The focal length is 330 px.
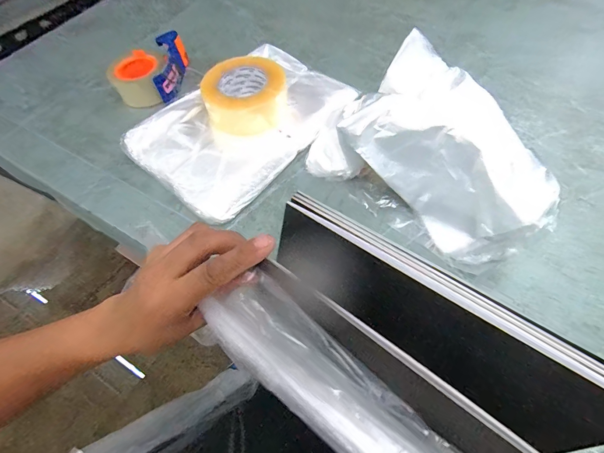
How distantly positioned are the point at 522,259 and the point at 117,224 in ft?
1.869

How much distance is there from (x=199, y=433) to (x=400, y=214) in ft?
1.150

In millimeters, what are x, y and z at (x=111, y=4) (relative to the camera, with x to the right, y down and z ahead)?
(-525, -611, 897)

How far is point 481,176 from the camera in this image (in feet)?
1.262

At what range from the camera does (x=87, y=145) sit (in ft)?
1.986

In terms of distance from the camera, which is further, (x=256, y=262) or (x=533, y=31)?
(x=533, y=31)

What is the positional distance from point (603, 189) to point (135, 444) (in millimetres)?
642

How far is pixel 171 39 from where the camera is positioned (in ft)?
2.130

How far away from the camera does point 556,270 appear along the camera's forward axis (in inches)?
16.28

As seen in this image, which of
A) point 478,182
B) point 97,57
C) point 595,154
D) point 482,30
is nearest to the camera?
point 478,182

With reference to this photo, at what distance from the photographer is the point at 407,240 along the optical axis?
0.443 metres

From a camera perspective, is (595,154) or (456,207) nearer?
(456,207)

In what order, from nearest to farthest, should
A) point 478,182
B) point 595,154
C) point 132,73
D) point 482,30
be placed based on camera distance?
point 478,182 < point 595,154 < point 132,73 < point 482,30

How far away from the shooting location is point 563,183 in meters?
0.473

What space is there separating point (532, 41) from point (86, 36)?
3.672 ft

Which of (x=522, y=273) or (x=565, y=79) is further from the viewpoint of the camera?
(x=565, y=79)

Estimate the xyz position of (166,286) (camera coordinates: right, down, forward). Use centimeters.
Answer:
(-8.7, 3.9, 21.0)

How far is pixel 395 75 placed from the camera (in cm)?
44.5

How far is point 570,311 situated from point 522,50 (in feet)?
1.848

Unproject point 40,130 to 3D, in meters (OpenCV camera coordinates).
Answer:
(-0.530, -0.195, 0.660)

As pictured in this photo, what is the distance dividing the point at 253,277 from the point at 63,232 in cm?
177.3

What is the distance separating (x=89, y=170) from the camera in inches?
22.45

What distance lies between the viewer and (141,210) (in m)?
0.502
